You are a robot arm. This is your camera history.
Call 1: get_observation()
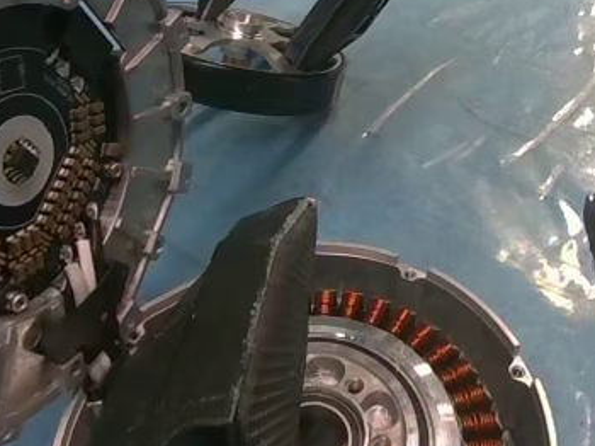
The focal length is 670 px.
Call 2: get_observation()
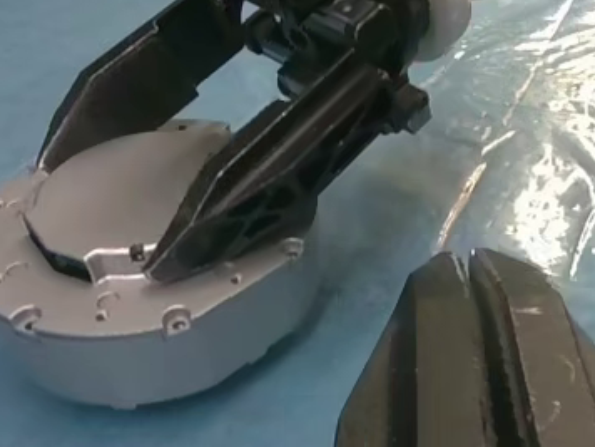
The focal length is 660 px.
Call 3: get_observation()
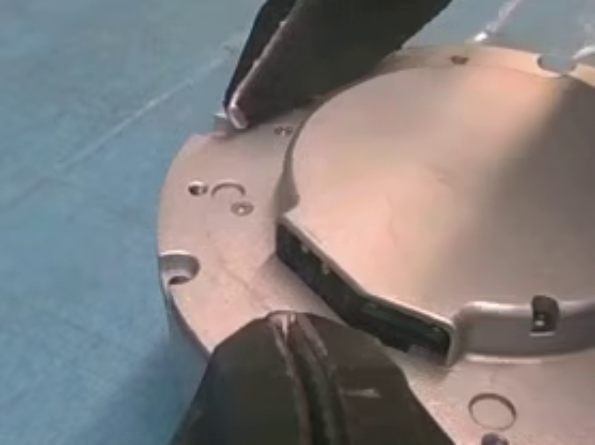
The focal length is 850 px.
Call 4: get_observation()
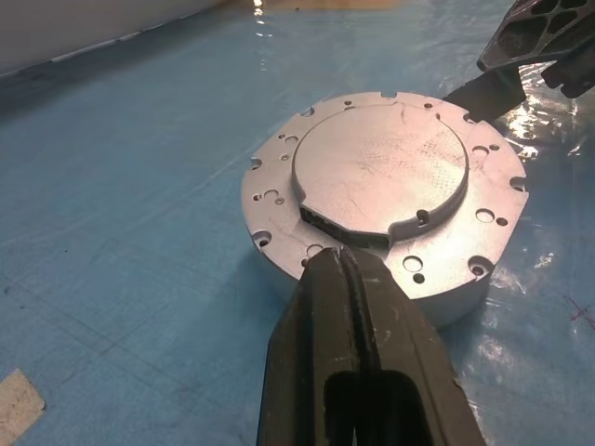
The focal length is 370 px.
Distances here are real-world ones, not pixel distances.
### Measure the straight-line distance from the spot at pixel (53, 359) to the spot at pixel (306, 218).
105 mm

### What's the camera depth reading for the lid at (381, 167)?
120 mm

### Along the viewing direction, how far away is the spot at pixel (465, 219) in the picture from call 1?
217 mm

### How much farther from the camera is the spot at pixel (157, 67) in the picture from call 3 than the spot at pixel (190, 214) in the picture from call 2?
92 mm

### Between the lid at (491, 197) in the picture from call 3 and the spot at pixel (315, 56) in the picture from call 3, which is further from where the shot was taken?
the spot at pixel (315, 56) in the picture from call 3

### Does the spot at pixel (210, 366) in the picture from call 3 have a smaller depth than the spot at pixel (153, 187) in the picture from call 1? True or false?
true

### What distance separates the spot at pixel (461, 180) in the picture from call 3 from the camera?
121 mm

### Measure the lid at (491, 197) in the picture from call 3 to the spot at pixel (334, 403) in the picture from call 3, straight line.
50 mm

